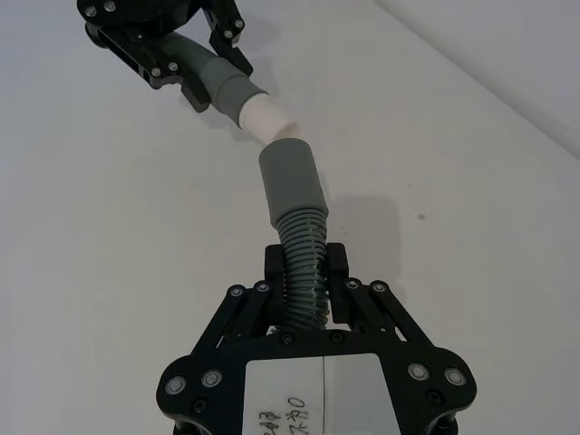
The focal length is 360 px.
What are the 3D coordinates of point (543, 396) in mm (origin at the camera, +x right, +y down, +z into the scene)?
(125, 89, 175)

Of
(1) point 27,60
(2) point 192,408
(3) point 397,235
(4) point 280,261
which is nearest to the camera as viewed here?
(2) point 192,408

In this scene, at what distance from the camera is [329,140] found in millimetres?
263

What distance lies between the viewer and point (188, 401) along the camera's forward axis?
0.317ft

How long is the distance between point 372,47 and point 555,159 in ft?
0.58

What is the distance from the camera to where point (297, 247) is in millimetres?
161

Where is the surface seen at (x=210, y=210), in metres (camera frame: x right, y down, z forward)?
(-0.054, -0.005, 0.240)

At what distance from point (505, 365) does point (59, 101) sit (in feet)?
1.23

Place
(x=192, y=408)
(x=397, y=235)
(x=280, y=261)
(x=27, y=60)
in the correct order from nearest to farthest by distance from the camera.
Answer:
(x=192, y=408) < (x=280, y=261) < (x=397, y=235) < (x=27, y=60)

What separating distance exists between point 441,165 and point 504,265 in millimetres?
78

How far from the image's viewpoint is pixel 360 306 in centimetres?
14.0

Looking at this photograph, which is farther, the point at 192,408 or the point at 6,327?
the point at 6,327

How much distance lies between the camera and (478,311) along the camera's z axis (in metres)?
0.20

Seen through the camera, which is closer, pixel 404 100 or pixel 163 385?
pixel 163 385

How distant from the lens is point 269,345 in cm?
11.4

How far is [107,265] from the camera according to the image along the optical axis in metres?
0.22

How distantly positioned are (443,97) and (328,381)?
256mm

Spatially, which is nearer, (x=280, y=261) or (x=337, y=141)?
(x=280, y=261)

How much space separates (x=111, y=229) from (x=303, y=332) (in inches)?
6.79

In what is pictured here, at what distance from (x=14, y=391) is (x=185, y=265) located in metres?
0.11

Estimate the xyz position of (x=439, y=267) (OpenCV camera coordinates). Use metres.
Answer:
(0.088, 0.030, 0.211)

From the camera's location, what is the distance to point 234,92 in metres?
0.18

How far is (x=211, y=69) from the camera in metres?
0.19
